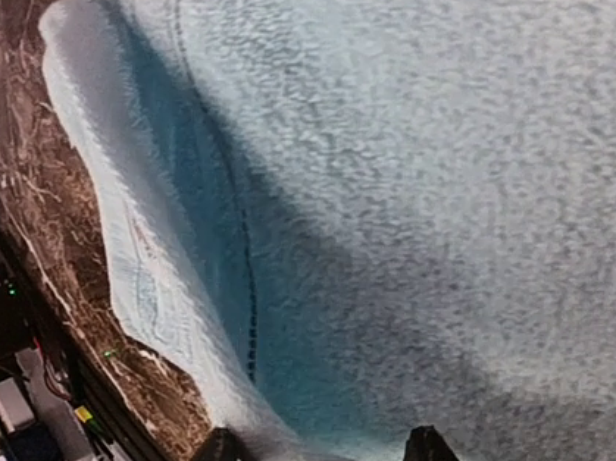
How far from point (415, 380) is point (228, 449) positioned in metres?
0.04

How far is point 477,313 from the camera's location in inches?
3.34

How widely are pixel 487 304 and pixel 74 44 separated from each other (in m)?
0.12

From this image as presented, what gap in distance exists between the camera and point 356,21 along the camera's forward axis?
0.251 ft

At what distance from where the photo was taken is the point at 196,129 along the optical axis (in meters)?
0.11

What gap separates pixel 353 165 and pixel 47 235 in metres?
0.29

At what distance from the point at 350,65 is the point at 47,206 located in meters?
0.27

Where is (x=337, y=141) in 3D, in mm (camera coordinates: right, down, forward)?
(5, -16, 91)

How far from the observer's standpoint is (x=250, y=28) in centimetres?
9.0

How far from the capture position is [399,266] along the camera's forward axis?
3.66 inches

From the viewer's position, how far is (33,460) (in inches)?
24.29

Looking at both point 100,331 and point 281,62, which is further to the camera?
point 100,331

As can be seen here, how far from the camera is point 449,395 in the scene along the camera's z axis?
9.5 cm

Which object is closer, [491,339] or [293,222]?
[491,339]

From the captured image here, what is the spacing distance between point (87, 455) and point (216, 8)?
21.07 inches

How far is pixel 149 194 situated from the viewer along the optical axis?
0.11 m

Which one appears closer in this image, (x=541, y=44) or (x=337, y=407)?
(x=541, y=44)

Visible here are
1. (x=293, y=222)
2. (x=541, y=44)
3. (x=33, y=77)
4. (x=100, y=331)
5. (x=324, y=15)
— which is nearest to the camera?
(x=541, y=44)

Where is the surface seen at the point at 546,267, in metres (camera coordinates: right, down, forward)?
(0.037, 0.006, 0.072)

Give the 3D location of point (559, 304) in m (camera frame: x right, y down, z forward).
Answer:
(0.040, 0.012, 0.073)

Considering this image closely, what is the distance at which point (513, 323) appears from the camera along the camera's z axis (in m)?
0.08

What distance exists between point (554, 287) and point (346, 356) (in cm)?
5.3

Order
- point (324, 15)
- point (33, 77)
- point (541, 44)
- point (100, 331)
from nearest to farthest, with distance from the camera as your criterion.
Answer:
point (541, 44) < point (324, 15) < point (33, 77) < point (100, 331)
